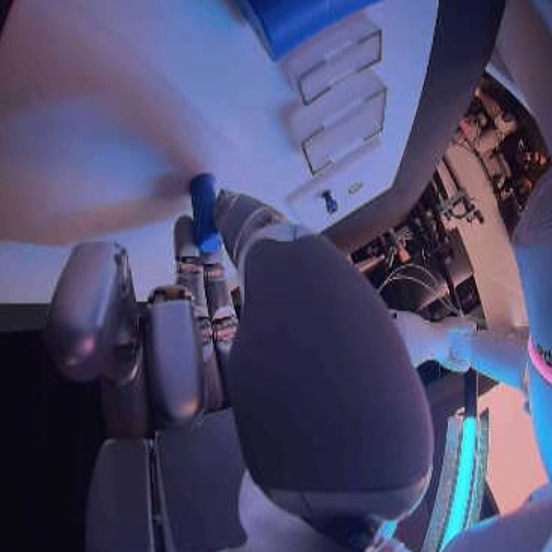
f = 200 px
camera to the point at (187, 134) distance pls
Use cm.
9.8 centimetres.
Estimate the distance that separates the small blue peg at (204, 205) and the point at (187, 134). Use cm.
3.6 centimetres.
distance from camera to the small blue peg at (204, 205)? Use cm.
11.7 centimetres.
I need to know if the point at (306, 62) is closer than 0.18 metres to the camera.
Yes.
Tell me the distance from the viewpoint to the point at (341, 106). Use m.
0.110 metres.
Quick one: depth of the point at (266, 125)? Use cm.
12.0 centimetres.
